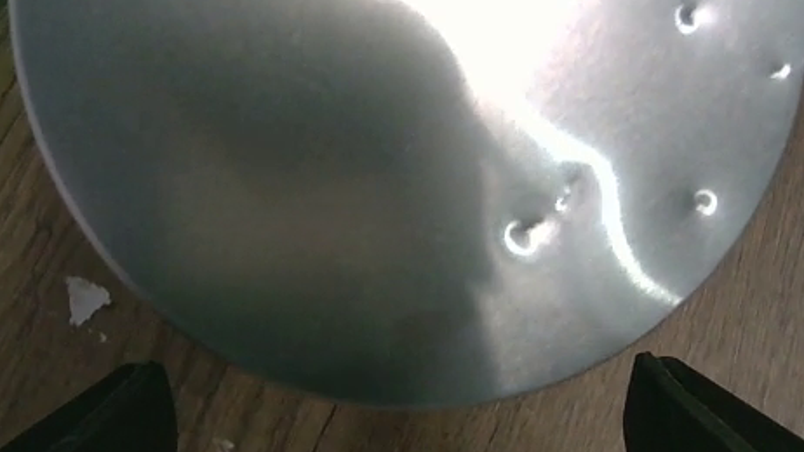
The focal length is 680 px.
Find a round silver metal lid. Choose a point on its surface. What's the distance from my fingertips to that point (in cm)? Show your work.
Where the fingertips would meet: at (401, 402), depth ≈ 9.5 cm
Round silver metal lid: at (411, 26), depth ≈ 6.8 cm
Ahead = object depth - fingertip depth = 6.8 - 9.5 = -2.7 cm
Right of the fingertips ≈ 0.1 cm
Down from the fingertips ≈ -4.7 cm
Total distance = √(ahead² + right² + down²) = √((-2.7)² + 0.1² + (-4.7)²) = 5.4 cm
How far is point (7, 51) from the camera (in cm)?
22.9
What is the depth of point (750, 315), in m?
0.172
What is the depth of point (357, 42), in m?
0.068
